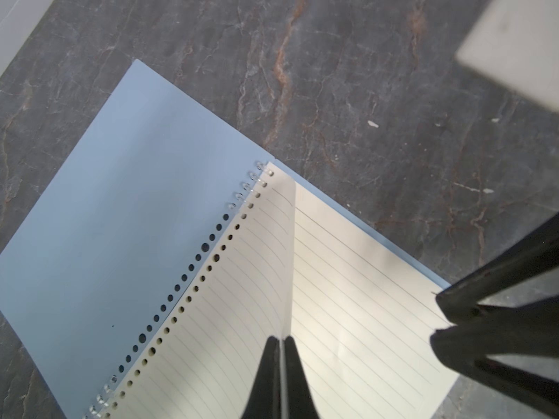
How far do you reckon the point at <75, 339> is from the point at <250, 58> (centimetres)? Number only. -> 28.0
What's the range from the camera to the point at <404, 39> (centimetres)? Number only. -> 18.7
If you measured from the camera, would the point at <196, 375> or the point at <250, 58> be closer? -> point at <196, 375>
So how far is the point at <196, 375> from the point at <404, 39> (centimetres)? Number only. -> 29.6
